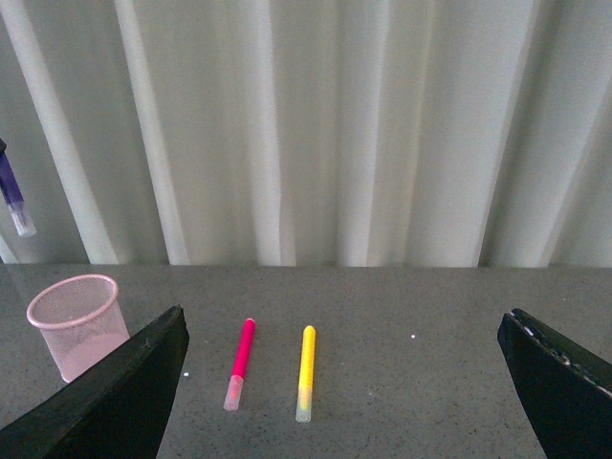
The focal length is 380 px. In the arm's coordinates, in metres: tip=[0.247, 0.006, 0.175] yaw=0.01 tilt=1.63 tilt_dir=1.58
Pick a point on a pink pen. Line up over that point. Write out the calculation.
Pink pen: at (240, 361)
Spot straight below the gripper: below the picture
Gap right in the picture ≈ -0.096 m
Gap up in the picture ≈ 0.256 m
Picture right, in the arm's axes = (cos(yaw), sin(yaw)) = (cos(0.01), sin(0.01)) = (1.000, 0.010)
Picture up, in the arm's axes = (-sin(yaw), cos(yaw)) = (-0.010, 1.000)
Move = gap right × picture right + gap up × picture up = -0.096 × (1.000, 0.010) + 0.256 × (-0.010, 1.000) = (-0.099, 0.255) m
Target = tip + move = (0.247, 0.006) + (-0.099, 0.255) = (0.148, 0.261) m
Length of the move = √((-0.099)² + 0.255²) = 0.274 m
Lined up already (within 0.02 m)? 0.274 ≥ 0.02, so no
